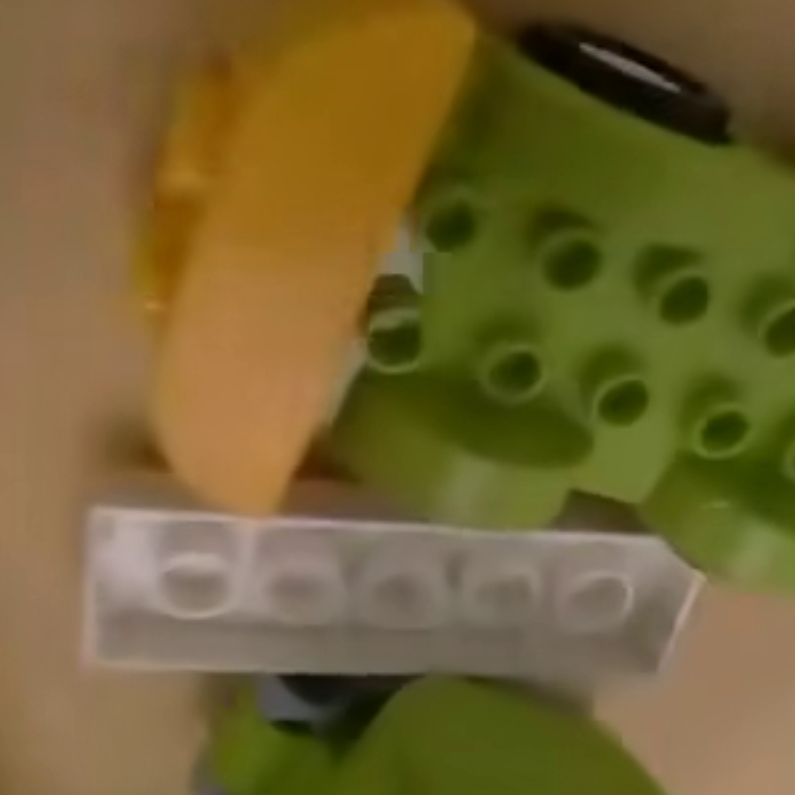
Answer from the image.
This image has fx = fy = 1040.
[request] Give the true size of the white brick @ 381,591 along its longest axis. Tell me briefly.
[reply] Taking its longest dimension, the white brick @ 381,591 measures about 9.8cm.
